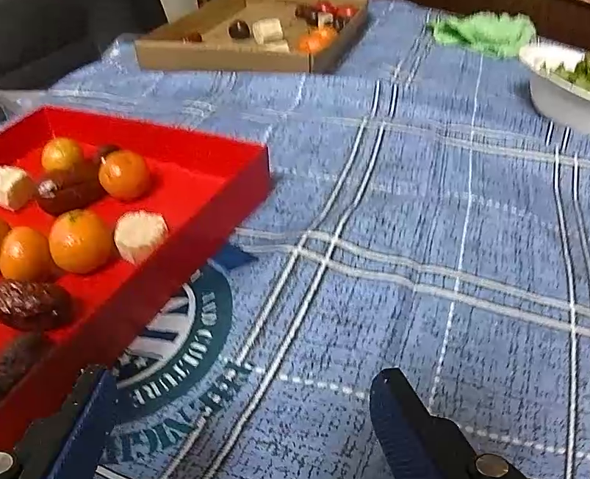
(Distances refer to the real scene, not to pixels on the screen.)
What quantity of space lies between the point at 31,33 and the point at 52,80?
151 millimetres

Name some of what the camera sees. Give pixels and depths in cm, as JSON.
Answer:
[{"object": "brown cardboard tray", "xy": [249, 60], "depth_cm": 40.8}, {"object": "round teal printed emblem", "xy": [175, 343], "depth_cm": 19.4}, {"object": "blue plaid tablecloth", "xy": [506, 277], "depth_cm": 22.5}, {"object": "red tray", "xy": [220, 159], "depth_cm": 28.8}, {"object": "green cloth", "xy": [484, 32], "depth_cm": 51.2}]

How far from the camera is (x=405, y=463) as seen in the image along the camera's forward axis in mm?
83

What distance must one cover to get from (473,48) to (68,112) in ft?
1.582

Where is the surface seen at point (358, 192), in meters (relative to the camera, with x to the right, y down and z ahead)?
(0.040, -0.030, 0.284)

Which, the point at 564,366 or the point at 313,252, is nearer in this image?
the point at 564,366

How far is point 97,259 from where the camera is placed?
225 millimetres

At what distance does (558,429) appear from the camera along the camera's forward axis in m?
0.158

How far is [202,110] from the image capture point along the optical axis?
383 mm

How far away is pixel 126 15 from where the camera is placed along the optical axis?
3.728 feet

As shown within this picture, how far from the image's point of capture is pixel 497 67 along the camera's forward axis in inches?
18.62

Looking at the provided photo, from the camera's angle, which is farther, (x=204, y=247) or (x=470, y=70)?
(x=470, y=70)

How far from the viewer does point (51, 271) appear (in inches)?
8.68

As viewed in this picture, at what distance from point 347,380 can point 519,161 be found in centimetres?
22.9

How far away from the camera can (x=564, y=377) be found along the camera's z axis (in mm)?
177

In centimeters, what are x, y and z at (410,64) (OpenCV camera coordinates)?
(13.2, -19.4, 46.7)

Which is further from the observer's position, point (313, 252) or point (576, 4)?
point (576, 4)

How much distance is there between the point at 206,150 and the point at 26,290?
14.7 centimetres
